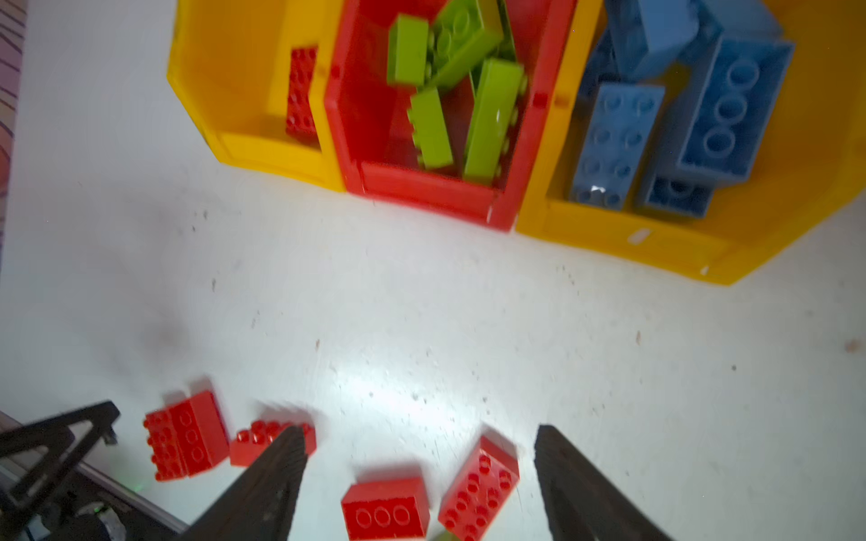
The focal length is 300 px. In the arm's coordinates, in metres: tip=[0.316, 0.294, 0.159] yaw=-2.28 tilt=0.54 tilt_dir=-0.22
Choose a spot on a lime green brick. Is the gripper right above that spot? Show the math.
Lime green brick: at (425, 113)
Where the gripper would land: (465, 338)
Offset right in the picture ≈ -0.023 m
Offset up in the picture ≈ 0.148 m
Picture right, in the arm's axes = (cos(yaw), sin(yaw)) = (cos(-2.28), sin(-2.28)) = (-0.651, -0.759)
Picture up, in the arm's axes = (-sin(yaw), cos(yaw)) = (0.759, -0.651)
Move = offset right × picture right + offset up × picture up = -0.023 × (-0.651, -0.759) + 0.148 × (0.759, -0.651) = (0.127, -0.079) m
Target = tip + move = (0.316, 0.294) + (0.127, -0.079) = (0.443, 0.215) m
Length of the move = √(0.127² + (-0.079)²) = 0.150 m
Lined up (within 0.02 m)? 0.150 ≥ 0.02, so no
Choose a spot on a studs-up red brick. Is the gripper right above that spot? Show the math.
Studs-up red brick: at (488, 478)
Where the gripper would land: (465, 338)
Offset right in the picture ≈ 0.018 m
Offset up in the picture ≈ -0.089 m
Picture right, in the arm's axes = (cos(yaw), sin(yaw)) = (cos(-2.28), sin(-2.28)) = (-0.651, -0.759)
Picture up, in the arm's axes = (-sin(yaw), cos(yaw)) = (0.759, -0.651)
Move = offset right × picture right + offset up × picture up = 0.018 × (-0.651, -0.759) + (-0.089) × (0.759, -0.651) = (-0.079, 0.044) m
Target = tip + move = (0.316, 0.294) + (-0.079, 0.044) = (0.237, 0.338) m
Length of the move = √((-0.079)² + 0.044²) = 0.090 m
Lined up (within 0.02 m)? 0.090 ≥ 0.02, so no
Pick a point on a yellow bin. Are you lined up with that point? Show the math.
Yellow bin: at (236, 40)
Where the gripper would land: (465, 338)
Offset right in the picture ≈ -0.171 m
Offset up in the picture ≈ 0.217 m
Picture right, in the arm's axes = (cos(yaw), sin(yaw)) = (cos(-2.28), sin(-2.28)) = (-0.651, -0.759)
Picture up, in the arm's axes = (-sin(yaw), cos(yaw)) = (0.759, -0.651)
Move = offset right × picture right + offset up × picture up = -0.171 × (-0.651, -0.759) + 0.217 × (0.759, -0.651) = (0.276, -0.011) m
Target = tip + move = (0.316, 0.294) + (0.276, -0.011) = (0.592, 0.283) m
Length of the move = √(0.276² + (-0.011)²) = 0.276 m
Lined up (within 0.02 m)? 0.276 ≥ 0.02, so no
